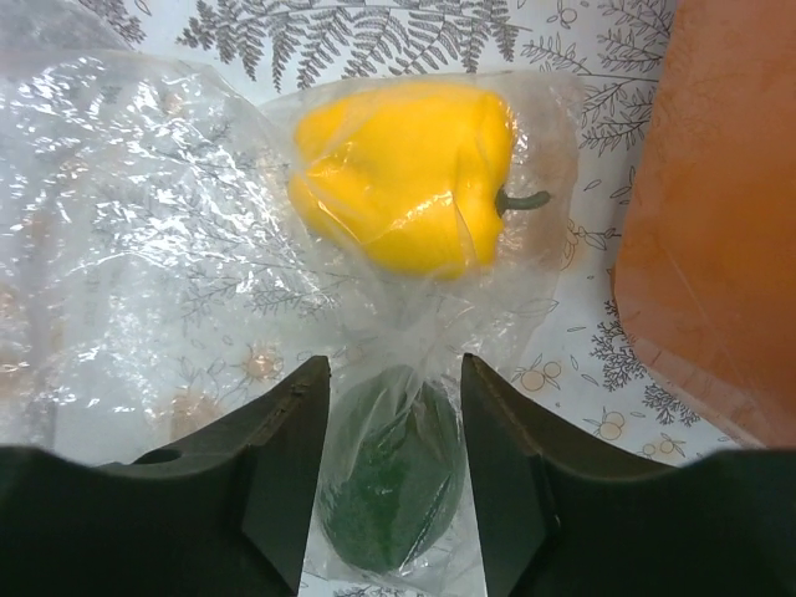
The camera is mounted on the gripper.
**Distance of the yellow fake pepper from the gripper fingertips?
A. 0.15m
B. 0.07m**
B

